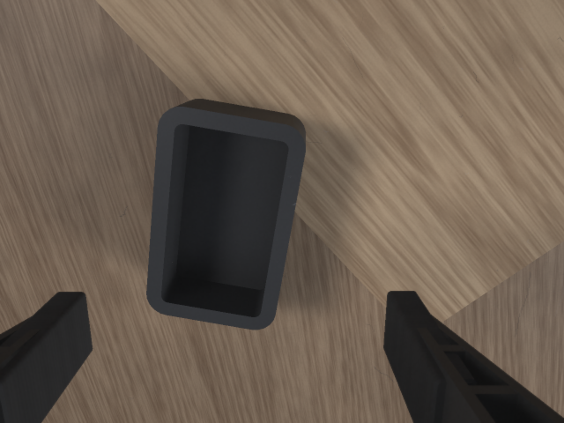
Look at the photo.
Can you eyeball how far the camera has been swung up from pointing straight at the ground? 20°.
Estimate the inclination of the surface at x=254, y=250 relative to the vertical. 90°.
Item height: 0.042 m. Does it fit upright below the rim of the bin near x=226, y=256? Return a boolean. False
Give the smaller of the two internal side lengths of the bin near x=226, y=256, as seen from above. 0.050 m.
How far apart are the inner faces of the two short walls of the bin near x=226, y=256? 0.089 m.
